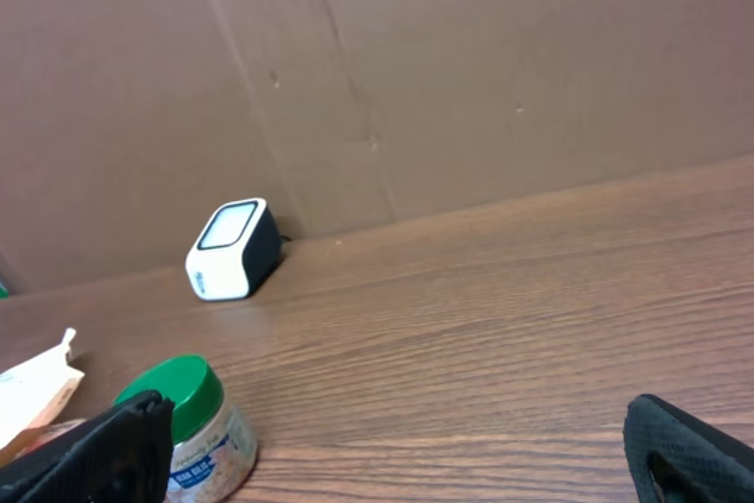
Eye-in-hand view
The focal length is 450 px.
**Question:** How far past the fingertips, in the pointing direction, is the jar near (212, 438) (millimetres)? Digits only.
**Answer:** 140

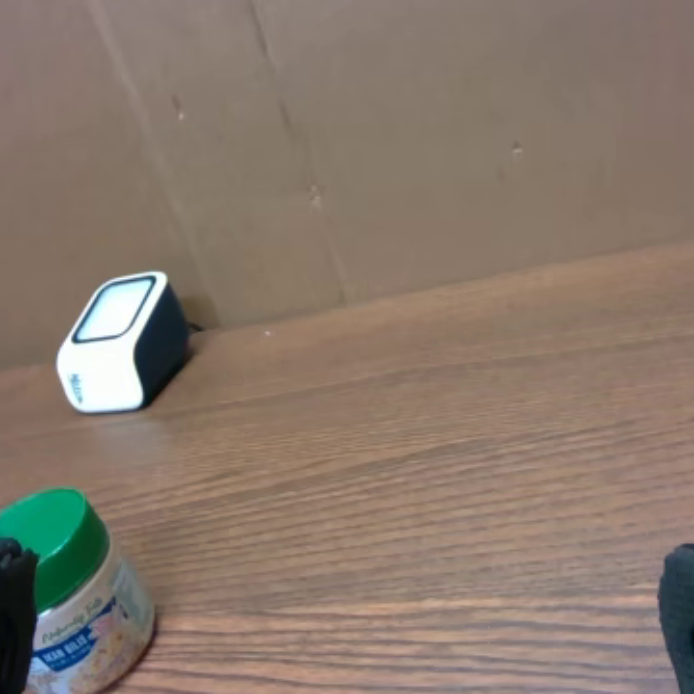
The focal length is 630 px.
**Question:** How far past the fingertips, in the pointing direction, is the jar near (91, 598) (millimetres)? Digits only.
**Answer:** 141

